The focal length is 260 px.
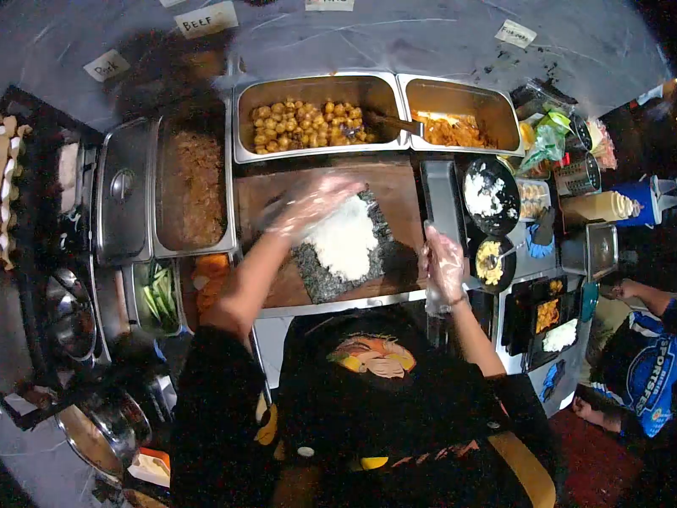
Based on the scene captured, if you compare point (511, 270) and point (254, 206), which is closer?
point (254, 206)

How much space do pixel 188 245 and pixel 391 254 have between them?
44.3 centimetres

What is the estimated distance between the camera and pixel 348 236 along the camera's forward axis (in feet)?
1.74

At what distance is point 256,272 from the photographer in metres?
0.35

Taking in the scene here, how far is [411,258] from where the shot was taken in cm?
54.5

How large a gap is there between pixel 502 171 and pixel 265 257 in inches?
24.38

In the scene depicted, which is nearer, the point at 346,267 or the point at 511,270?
the point at 346,267

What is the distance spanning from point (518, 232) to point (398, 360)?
1.910ft

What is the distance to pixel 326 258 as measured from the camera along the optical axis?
0.52 meters

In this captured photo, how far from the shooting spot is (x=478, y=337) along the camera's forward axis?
37.5cm

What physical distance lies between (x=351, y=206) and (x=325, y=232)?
0.249 feet

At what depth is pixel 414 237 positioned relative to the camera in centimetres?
54.6

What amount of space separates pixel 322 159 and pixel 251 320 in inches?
14.70

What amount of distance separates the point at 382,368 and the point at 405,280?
0.920 ft

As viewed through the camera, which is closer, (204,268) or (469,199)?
(204,268)

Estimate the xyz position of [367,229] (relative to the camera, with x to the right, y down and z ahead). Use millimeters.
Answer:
(61, -51, 536)

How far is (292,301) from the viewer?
51.8 cm

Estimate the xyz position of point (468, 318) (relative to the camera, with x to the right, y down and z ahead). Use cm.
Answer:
(22.1, 10.8, 38.8)

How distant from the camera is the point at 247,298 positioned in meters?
0.34

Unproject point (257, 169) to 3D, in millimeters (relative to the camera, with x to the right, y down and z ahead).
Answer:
(-171, -180, 514)

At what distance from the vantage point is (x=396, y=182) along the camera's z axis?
547 millimetres
